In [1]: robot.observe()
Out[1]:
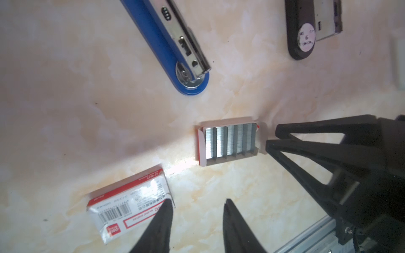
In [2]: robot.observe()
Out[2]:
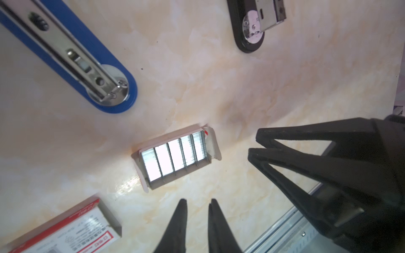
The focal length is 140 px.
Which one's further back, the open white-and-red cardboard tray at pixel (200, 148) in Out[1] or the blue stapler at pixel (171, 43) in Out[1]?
The open white-and-red cardboard tray.
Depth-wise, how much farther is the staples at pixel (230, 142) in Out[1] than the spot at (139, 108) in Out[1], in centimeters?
~3.6cm.
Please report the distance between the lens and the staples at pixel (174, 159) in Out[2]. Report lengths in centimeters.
~15.1cm.
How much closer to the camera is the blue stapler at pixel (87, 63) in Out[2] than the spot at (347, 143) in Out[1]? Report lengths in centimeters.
5.2cm.
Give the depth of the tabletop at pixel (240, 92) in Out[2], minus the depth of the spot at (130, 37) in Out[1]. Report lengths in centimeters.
5.0cm.
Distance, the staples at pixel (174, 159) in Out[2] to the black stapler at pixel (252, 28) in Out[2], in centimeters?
~15.1cm.
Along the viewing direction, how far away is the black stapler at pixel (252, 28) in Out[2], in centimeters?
~14.7cm.
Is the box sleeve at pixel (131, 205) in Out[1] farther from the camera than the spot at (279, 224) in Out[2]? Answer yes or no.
No.
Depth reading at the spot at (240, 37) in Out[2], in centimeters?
~14.7cm.
